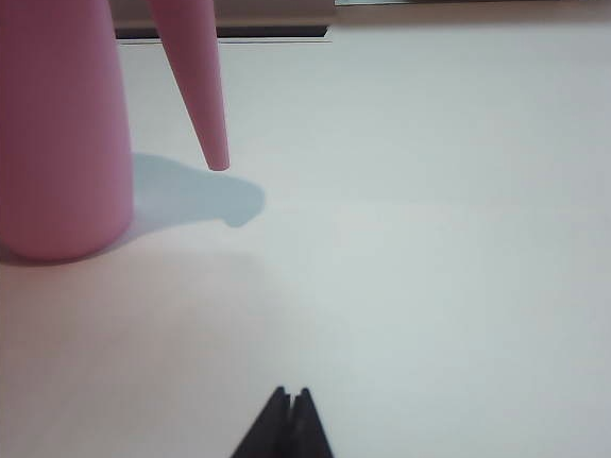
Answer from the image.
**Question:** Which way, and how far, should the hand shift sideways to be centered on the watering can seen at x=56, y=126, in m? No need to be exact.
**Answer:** 0.15m to the left to line up with the watering can seen at x=56, y=126.

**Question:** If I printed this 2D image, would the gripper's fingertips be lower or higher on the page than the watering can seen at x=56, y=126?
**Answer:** In the 2D image, the gripper's fingertips appear lower than the watering can seen at x=56, y=126.

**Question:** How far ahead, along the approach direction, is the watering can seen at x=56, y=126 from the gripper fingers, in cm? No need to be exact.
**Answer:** 18cm in the pointing direction.

